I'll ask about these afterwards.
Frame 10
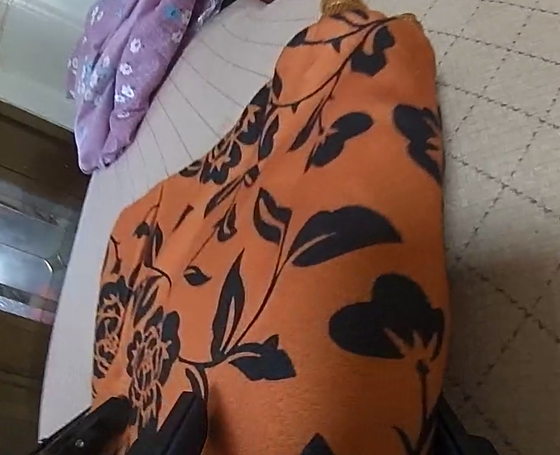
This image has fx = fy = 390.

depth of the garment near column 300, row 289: 4.1 inches
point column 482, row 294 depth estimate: 4.8 inches
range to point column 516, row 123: 5.4 inches
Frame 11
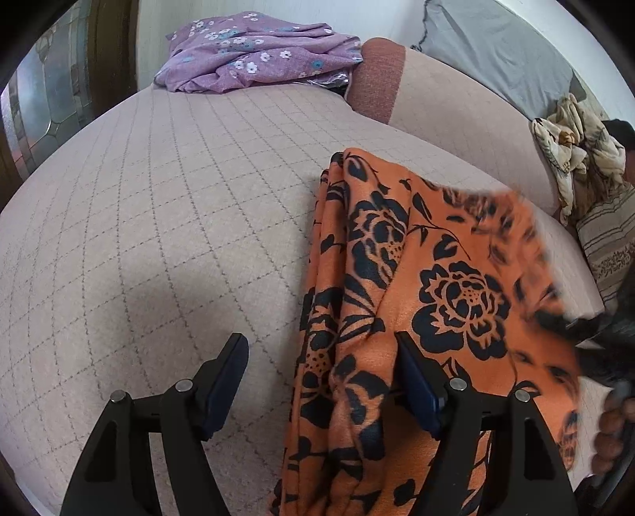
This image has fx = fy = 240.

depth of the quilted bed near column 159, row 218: 6.4 inches
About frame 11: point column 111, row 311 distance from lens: 4.5 inches
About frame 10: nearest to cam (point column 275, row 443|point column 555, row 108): point column 275, row 443
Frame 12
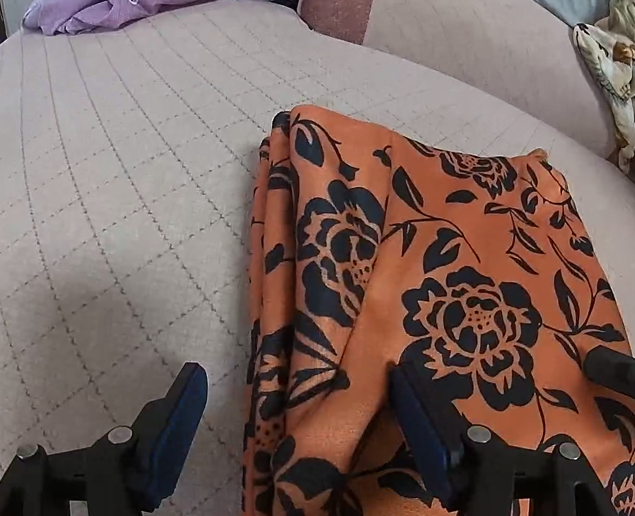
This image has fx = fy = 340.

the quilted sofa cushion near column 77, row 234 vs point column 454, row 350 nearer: point column 454, row 350
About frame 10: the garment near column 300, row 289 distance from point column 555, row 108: 5.0 inches
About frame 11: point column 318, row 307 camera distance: 4.6 inches
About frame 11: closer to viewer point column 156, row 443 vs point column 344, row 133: point column 156, row 443
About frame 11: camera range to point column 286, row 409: 4.4 inches
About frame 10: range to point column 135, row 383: 7.1 inches
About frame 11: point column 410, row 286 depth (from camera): 4.7 inches
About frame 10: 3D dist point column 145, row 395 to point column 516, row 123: 8.0 inches
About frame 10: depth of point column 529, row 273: 4.4 inches
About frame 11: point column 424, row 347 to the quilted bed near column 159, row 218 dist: 7.9 inches
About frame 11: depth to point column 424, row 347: 4.2 inches
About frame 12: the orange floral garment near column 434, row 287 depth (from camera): 5.2 inches
